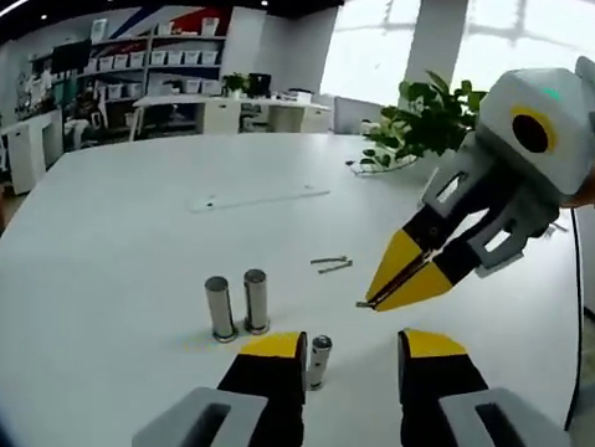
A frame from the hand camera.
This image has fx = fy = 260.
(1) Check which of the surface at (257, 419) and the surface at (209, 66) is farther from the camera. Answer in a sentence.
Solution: The surface at (209, 66), it's more distant.
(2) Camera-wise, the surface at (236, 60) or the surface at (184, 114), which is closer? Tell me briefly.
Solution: the surface at (184, 114)
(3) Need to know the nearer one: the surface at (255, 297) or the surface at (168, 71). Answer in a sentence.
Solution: The surface at (255, 297) is in front.
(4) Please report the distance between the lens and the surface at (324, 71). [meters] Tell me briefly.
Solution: 4.07 m, roughly.
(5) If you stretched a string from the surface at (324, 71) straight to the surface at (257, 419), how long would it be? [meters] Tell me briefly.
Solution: Roughly 4.87 m.
